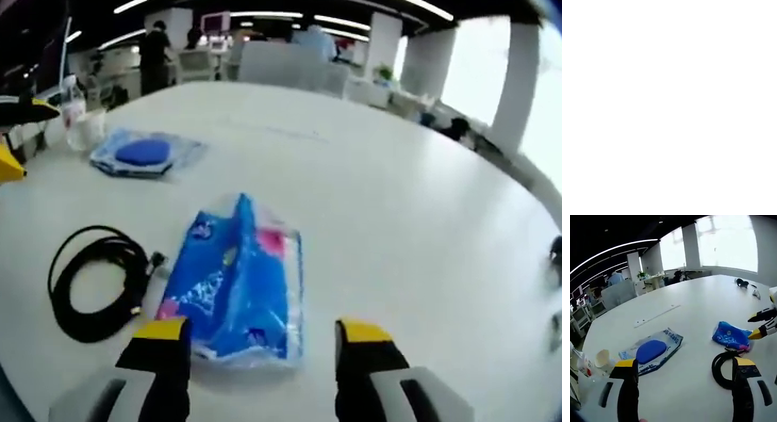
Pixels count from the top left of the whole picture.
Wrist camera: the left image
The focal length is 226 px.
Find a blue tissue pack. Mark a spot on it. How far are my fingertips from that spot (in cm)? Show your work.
Where the fingertips would meet: at (277, 314), depth ~ 12.8 cm
Blue tissue pack: at (233, 288), depth ~ 14.5 cm
Ahead = object depth - fingertip depth = 14.5 - 12.8 = 1.7 cm
Right of the fingertips ~ -2.8 cm
Down from the fingertips ~ -1.2 cm
Total distance = sqrt(ahead**2 + right**2 + down**2) = sqrt(1.7**2 + (-2.8)**2 + (-1.2)**2) = 3.5 cm
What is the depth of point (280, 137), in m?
0.413
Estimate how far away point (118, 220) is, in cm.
22.5
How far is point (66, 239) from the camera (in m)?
0.196
